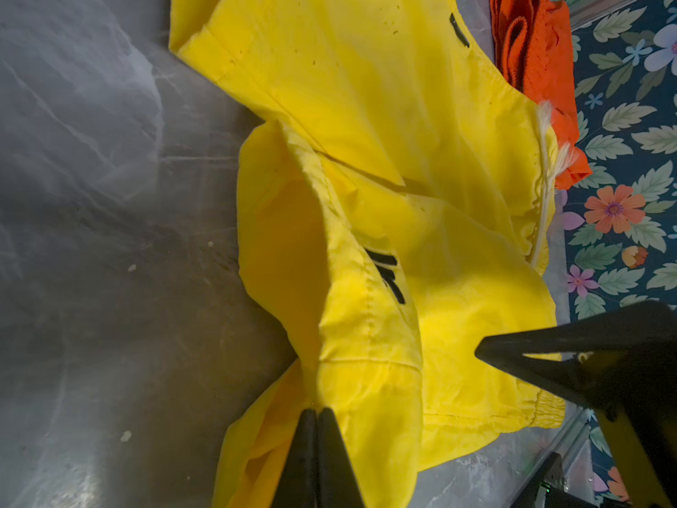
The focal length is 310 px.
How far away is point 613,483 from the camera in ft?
2.194

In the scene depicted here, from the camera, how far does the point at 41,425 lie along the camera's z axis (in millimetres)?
120

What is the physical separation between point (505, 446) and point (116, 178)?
49.5 cm

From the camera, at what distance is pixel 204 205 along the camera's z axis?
168 mm

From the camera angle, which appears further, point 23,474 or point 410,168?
point 410,168

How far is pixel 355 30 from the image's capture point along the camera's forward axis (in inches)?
10.07

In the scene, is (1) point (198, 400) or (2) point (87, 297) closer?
(2) point (87, 297)

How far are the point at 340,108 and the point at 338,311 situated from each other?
0.455 feet

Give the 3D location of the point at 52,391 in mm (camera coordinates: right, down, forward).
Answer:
(-121, 54, 123)

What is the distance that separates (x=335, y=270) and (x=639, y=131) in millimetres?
781

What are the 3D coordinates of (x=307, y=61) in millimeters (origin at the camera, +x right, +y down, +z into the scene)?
(-19, -106, 179)

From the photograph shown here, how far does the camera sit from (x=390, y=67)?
0.281 meters

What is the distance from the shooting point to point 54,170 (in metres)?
0.126

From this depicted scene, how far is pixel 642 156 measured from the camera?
607 millimetres

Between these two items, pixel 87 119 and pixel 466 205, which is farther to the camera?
pixel 466 205

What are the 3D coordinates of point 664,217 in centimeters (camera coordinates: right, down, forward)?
(58.7, -6.2, 59.2)

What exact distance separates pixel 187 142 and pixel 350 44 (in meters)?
0.162

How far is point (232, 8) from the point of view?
14.1 cm

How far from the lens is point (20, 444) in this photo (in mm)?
116

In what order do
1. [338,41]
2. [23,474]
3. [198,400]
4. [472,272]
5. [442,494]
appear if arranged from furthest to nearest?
[442,494], [472,272], [338,41], [198,400], [23,474]

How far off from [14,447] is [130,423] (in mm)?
40

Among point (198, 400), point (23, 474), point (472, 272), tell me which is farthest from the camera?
point (472, 272)

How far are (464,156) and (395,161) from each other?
0.373 ft
